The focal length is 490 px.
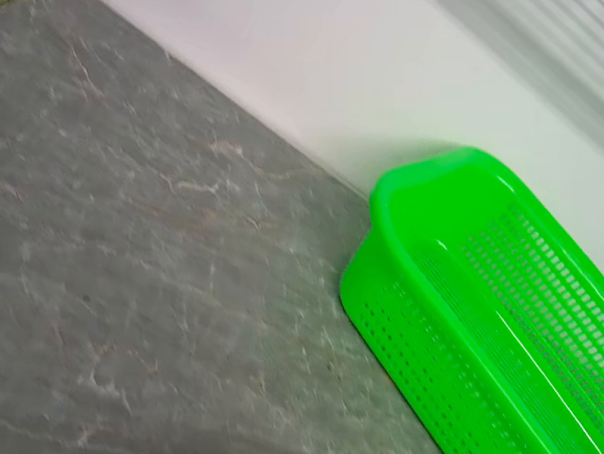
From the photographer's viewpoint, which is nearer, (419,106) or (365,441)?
(365,441)

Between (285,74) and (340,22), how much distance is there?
2.70 inches

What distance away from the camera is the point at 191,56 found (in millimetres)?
519

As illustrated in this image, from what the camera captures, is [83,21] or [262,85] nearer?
[83,21]

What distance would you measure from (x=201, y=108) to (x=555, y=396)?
1.477 ft

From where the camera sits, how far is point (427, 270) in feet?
1.734

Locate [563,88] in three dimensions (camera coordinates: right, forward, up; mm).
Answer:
(237, 494, 115)

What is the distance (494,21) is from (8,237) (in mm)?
427

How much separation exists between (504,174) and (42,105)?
0.429 metres

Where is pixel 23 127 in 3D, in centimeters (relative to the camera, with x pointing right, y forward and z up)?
(-19.9, 34.6, 6.5)

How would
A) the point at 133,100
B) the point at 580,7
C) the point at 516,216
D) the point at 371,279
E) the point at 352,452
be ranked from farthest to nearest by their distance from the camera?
1. the point at 516,216
2. the point at 580,7
3. the point at 133,100
4. the point at 371,279
5. the point at 352,452

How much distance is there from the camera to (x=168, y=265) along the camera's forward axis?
346 millimetres

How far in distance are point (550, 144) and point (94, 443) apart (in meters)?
0.478

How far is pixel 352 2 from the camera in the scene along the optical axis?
47.8 cm

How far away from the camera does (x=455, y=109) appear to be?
0.513m

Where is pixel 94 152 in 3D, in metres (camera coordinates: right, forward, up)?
(-0.157, 0.368, 0.051)

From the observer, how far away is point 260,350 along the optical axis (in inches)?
13.72

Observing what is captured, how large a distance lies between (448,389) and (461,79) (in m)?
0.278

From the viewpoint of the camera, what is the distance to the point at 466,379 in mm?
344

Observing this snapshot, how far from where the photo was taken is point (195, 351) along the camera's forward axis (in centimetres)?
31.6

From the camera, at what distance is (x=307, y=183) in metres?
0.501

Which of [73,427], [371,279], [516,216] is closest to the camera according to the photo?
[73,427]

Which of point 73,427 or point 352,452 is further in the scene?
point 352,452
